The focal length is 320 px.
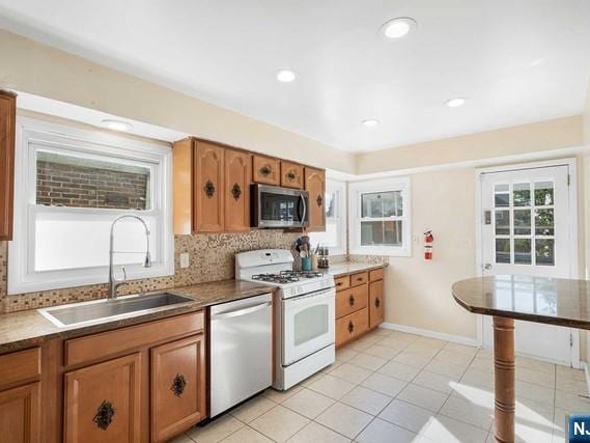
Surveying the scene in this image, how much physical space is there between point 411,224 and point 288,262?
1.74m

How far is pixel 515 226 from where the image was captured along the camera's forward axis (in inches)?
134

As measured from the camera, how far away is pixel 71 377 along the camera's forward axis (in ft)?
5.30

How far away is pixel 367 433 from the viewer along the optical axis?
215 centimetres

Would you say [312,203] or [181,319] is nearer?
[181,319]

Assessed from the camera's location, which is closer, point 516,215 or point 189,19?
point 189,19

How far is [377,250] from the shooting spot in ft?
14.8

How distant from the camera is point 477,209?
3633 mm

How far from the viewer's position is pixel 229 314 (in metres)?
2.31

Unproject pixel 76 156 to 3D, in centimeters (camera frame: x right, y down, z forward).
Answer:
(-157, -47, 230)

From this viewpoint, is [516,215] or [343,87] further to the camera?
[516,215]

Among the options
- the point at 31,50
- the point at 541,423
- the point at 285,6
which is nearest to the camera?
the point at 285,6

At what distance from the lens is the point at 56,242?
2.20m

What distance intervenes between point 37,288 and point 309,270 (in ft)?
8.09

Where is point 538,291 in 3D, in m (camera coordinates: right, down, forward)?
(1.14, 0.32, 1.46)

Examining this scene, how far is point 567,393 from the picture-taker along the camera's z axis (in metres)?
2.58

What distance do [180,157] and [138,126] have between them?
0.41 m

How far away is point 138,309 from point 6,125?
54.7 inches

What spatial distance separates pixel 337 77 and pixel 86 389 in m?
2.40

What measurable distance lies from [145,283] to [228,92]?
1637 millimetres

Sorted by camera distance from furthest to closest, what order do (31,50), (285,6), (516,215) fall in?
(516,215), (31,50), (285,6)

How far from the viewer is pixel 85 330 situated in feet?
5.39

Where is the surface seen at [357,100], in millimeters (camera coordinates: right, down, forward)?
(515, -1000, 2603)
